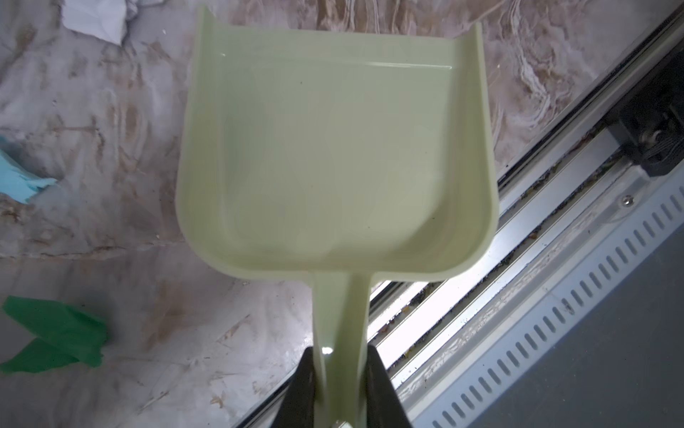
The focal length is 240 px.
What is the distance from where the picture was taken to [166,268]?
202 millimetres

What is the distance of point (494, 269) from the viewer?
215 mm

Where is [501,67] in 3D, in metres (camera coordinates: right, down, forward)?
(0.142, -0.128, 0.207)

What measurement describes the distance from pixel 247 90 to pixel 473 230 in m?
0.116

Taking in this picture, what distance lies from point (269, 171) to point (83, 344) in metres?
0.211

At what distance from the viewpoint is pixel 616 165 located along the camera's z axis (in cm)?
21.5

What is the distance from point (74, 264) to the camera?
0.199 metres

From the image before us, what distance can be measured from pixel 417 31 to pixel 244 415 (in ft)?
1.122

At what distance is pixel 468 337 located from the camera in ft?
0.698

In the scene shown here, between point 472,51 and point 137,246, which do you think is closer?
point 472,51

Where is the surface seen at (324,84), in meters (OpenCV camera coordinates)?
(-0.006, -0.064, 0.116)

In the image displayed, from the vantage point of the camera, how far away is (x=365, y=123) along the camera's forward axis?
0.376ft

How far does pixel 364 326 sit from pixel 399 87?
10.3cm

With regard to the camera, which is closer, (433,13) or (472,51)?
(472,51)

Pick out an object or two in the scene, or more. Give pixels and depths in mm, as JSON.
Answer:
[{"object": "pan", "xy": [333, 148], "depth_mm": 113}]

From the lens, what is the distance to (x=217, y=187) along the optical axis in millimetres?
104

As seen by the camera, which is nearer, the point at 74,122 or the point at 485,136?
the point at 485,136

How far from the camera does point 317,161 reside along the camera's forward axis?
112 mm
